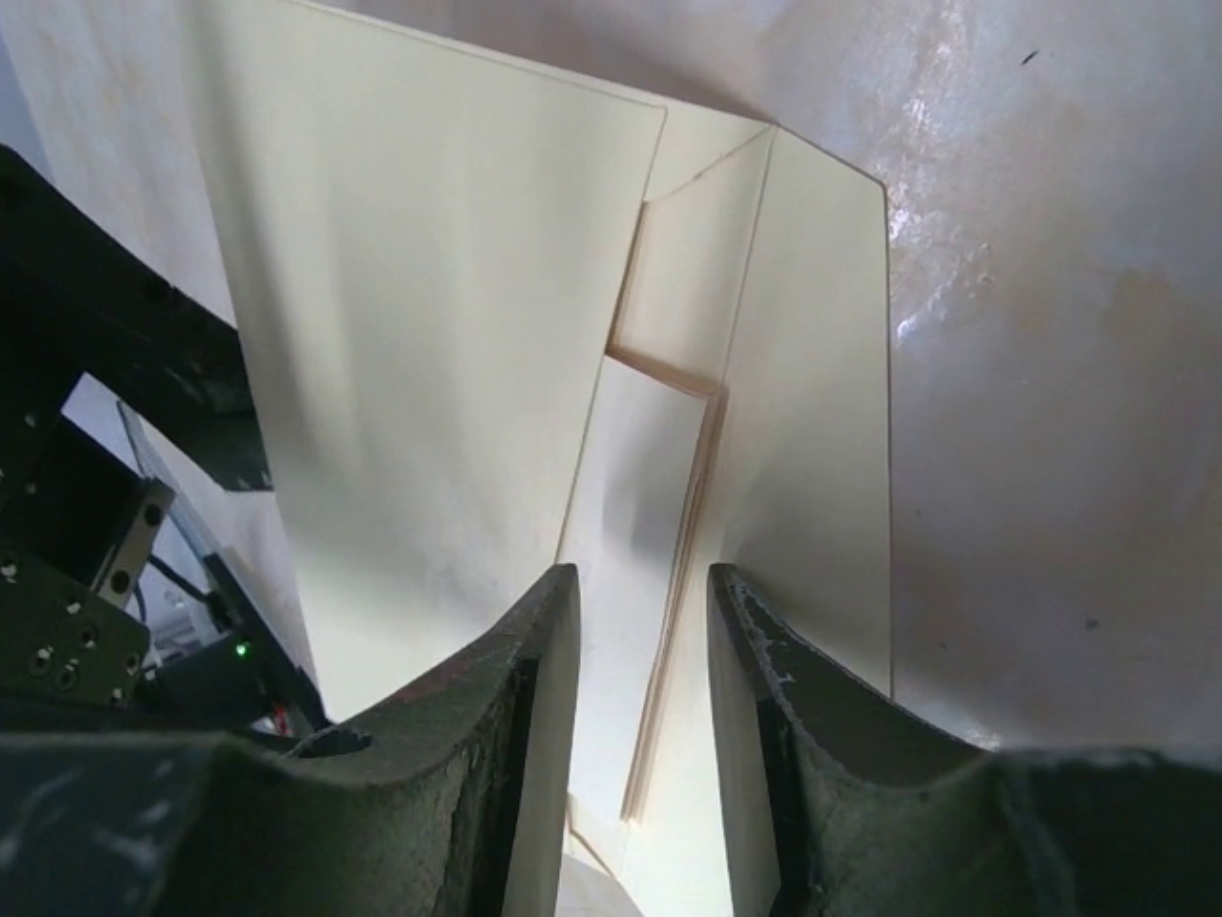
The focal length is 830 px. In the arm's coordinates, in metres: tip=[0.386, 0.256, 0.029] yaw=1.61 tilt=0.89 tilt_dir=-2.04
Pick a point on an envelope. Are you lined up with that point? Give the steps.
Envelope: pixel (506, 220)
Spot straight below the gripper: (666, 566)
Offset right in the picture ~ -0.031 m
Offset up in the picture ~ 0.059 m
Picture right, in the arm's axes = (cos(yaw), sin(yaw)) = (cos(1.61), sin(1.61)) = (-0.039, 0.999)
Picture up, in the arm's axes = (-sin(yaw), cos(yaw)) = (-0.999, -0.039)
Move = offset right * picture right + offset up * picture up = -0.031 * (-0.039, 0.999) + 0.059 * (-0.999, -0.039) = (-0.058, -0.033) m
Goal = tip + move = (0.386, 0.256) + (-0.058, -0.033) = (0.328, 0.223) m
Distance to move = sqrt((-0.058)**2 + (-0.033)**2) = 0.067 m
Lined up (within 0.02 m)? 0.067 >= 0.02, so no
